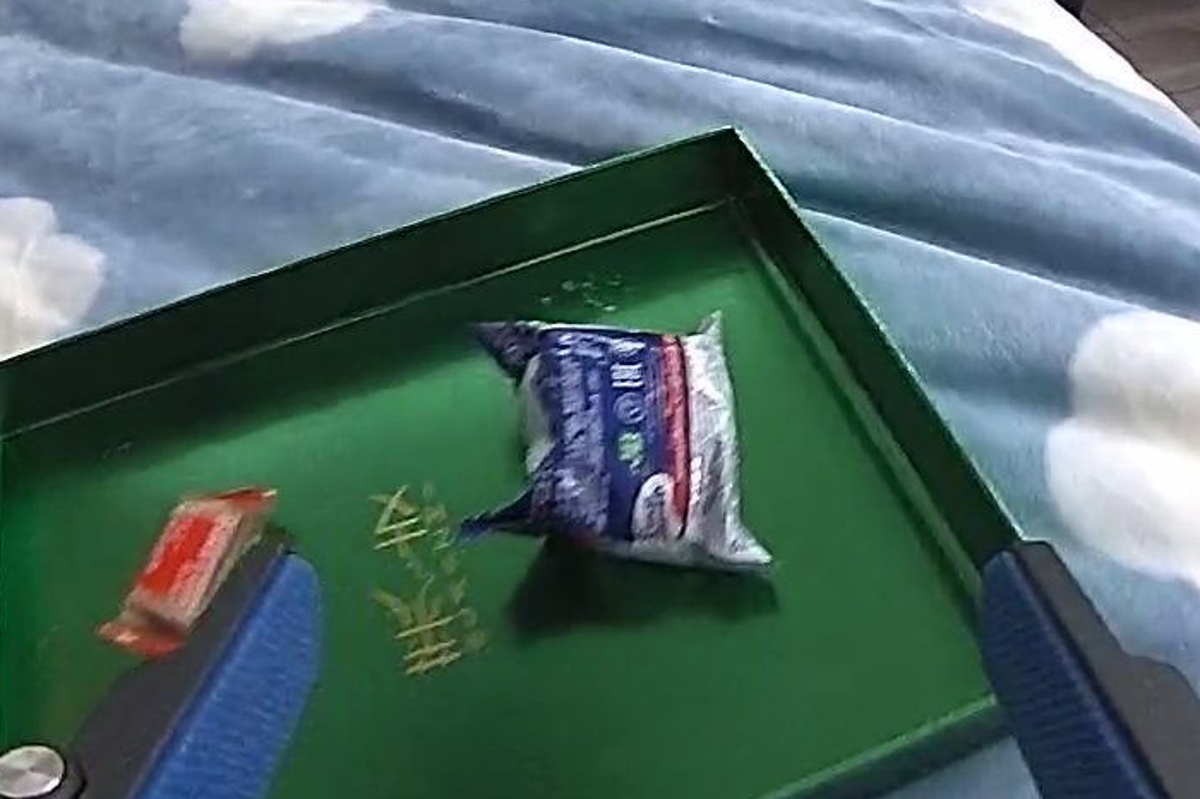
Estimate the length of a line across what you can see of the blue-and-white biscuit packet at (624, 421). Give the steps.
Physical span ≈ 6.0 cm
Edge pixels: (615, 555), (631, 330)
Apparent span = √((631 - 615)² + (555 - 330)²) = 226 px
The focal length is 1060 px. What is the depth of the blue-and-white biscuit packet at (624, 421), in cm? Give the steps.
Depth = focal length · physical span / apparent span = 1060 · 6.0 / 226 = 28.1 cm
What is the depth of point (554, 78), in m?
0.432
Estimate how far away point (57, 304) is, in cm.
37.0
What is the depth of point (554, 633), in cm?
27.3
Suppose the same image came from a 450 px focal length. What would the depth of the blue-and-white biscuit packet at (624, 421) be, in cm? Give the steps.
Depth = focal length · physical span / apparent span = 450 · 6.0 / 226 = 11.9 cm
